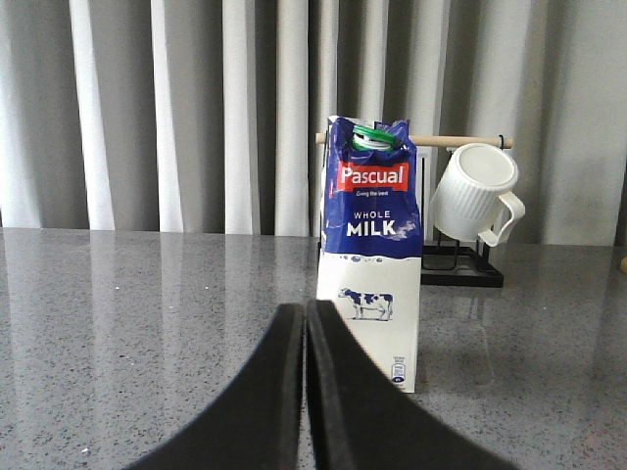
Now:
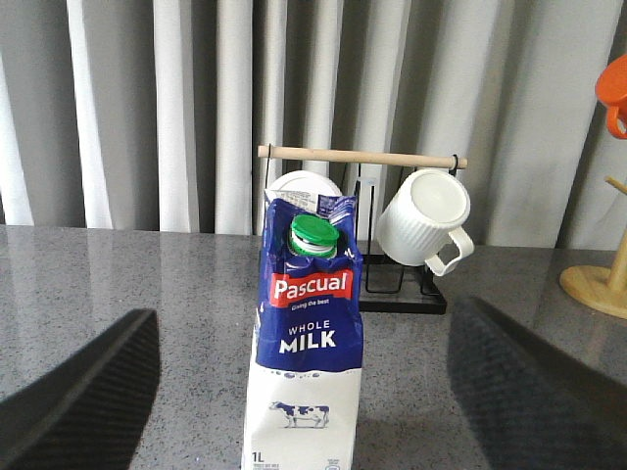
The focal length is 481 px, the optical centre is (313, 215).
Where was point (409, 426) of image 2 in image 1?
[472, 356]
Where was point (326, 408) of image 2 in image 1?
[390, 297]
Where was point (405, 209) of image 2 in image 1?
[455, 177]
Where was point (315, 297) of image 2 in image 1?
[376, 188]
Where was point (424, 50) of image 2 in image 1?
[465, 58]
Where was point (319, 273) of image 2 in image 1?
[379, 166]
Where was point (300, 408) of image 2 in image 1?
[366, 296]
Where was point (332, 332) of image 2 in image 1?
[392, 222]
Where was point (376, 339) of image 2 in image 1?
[434, 302]
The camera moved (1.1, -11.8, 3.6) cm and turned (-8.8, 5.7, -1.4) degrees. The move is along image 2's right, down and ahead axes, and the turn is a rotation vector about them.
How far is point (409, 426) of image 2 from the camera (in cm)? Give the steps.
In image 1: (472, 356)
Lens distortion: small
Corrected for the turn = (472, 356) rotated by (8.8, -5.7, 1.4) degrees = (414, 279)
Shift in y = 279 - 426 = -147 px
Pixels from centre = 279 - 215 = 64 px
Depth = (focal length · move down - pixels from centre · move ahead) / shift = (481 · (-11.8) - 64 · 3.6) / (-147) = (-5675.8 - 230.4) / (-147) = -5906.2 / (-147) = 40.2 cm
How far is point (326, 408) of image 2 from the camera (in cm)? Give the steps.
In image 1: (390, 297)
Lens distortion: small
Corrected for the turn = (390, 297) rotated by (8.8, -5.7, 1.4) degrees = (340, 223)
Shift in y = 223 - 408 = -185 px
Pixels from centre = 223 - 215 = 8 px
Depth = (focal length · move down - pixels from centre · move ahead) / shift = (481 · (-11.8) - 8 · 3.6) / (-185) = (-5675.8 - 28.8) / (-185) = -5704.6 / (-185) = 30.8 cm
